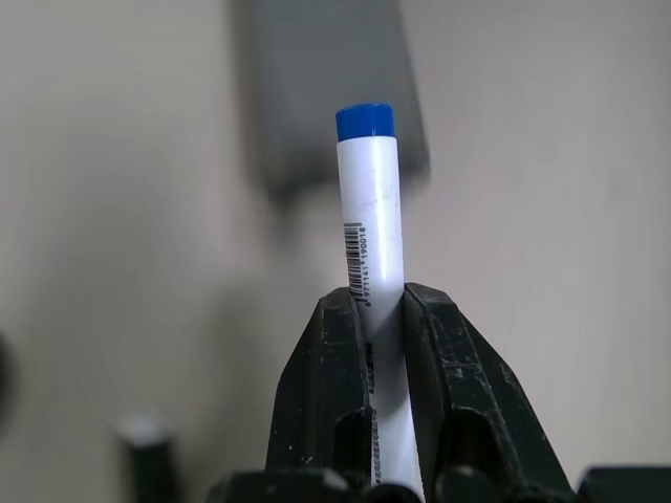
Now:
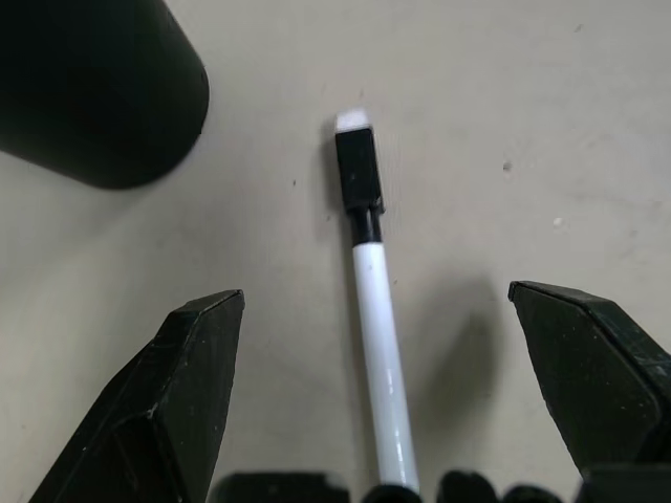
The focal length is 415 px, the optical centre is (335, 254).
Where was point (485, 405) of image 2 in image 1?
out of view
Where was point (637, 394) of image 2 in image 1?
on the gripper
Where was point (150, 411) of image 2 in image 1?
on the gripper
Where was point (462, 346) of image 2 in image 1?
out of view
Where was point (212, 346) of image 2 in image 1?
on the gripper
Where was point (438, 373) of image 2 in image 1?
out of view
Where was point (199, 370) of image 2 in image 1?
on the gripper
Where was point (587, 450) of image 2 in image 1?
on the gripper
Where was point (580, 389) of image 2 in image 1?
on the gripper
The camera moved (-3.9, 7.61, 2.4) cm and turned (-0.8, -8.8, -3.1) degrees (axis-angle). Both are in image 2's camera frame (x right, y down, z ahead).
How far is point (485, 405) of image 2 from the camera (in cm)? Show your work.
In image 1: out of view, so can't triangulate
Depth ≈ 11.8 cm
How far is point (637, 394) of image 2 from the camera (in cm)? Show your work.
In image 1: it moves with the camera, so can't triangulate
Depth ≈ 6.2 cm
